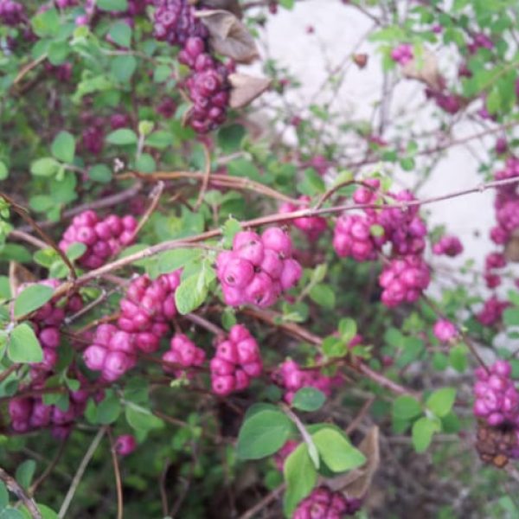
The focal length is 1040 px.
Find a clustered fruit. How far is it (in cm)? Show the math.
Location: (382, 233)
Opposite edges: (357, 189), (418, 297)
Size in pixels = sqrt((418 - 357)^2 + (297 - 189)^2) = 124 px
Real size: about 4.3 cm
Depth = focal length * real size / size in pixels = 1040 * 4.3 / 124 = 36.1 cm
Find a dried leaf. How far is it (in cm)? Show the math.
Location: (362, 473)
Opposite edges: (346, 496), (378, 428)
Size in pixels = sqrt((378 - 346)^2 + (496 - 428)^2) = 75 px
Real size: about 2.6 cm
Depth = focal length * real size / size in pixels = 1040 * 2.6 / 75 = 36.1 cm
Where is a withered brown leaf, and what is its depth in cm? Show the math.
Location: (229, 35)
Opposite edges: (201, 10), (253, 60)
Size in pixels = sqrt((253 - 201)^2 + (60 - 10)^2) = 72 px
Real size: about 2.6 cm
Depth = focal length * real size / size in pixels = 1040 * 2.6 / 72 = 37.6 cm
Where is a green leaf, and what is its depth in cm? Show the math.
Location: (297, 477)
Opposite edges: (291, 516), (304, 443)
Size in pixels = sqrt((304 - 291)^2 + (516 - 443)^2) = 74 px
Real size: about 2.4 cm
Depth = focal length * real size / size in pixels = 1040 * 2.4 / 74 = 33.7 cm
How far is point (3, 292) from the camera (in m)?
0.344
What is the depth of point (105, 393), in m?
0.367
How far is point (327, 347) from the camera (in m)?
0.380
